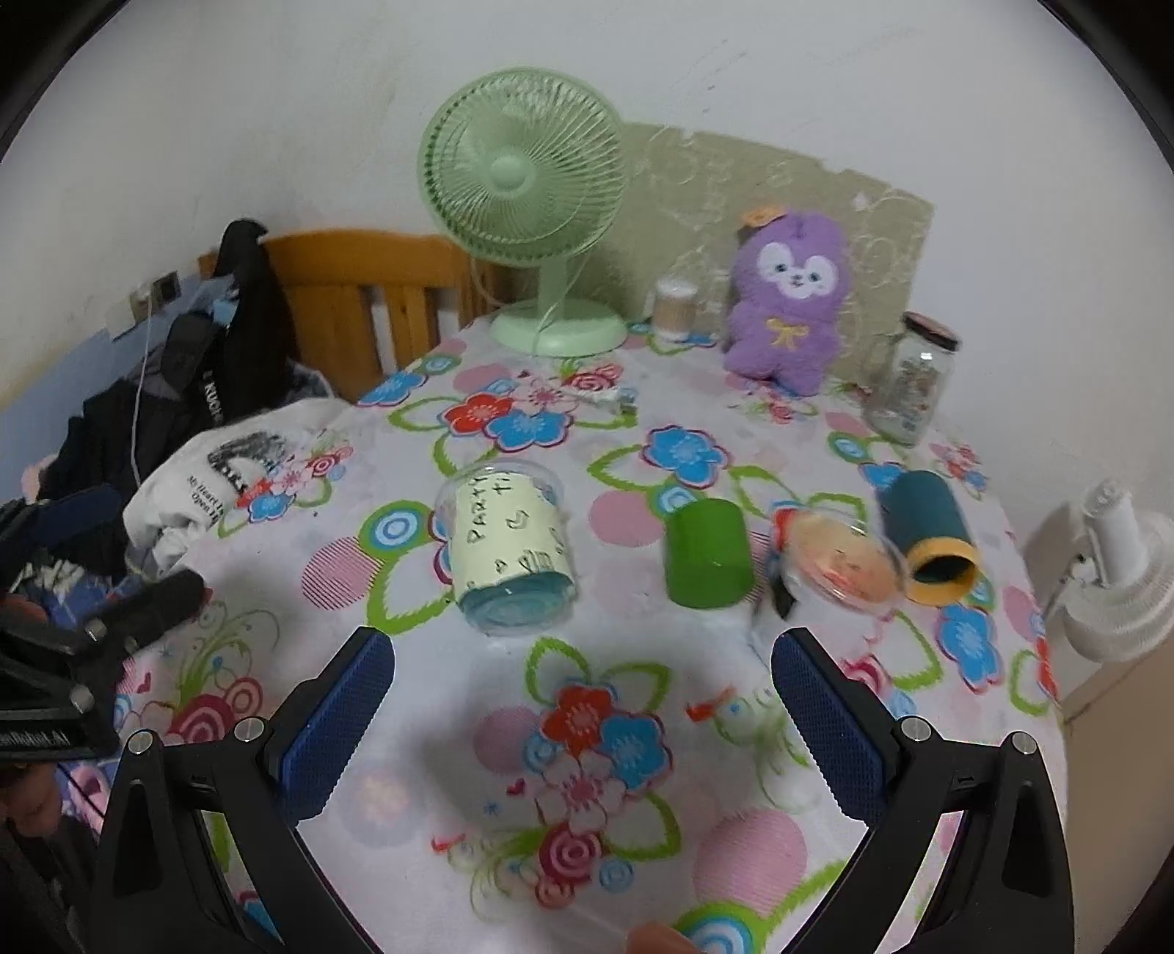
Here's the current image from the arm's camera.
- What gripper opening do I need for the green cup (cm)? Number only.
= 5.0
- How far off is the purple plush toy from whoever took this picture (cm)? Number only.
= 41.9
- Which is closer to where the photo was taken from, the small container or the green desk fan?
= green desk fan
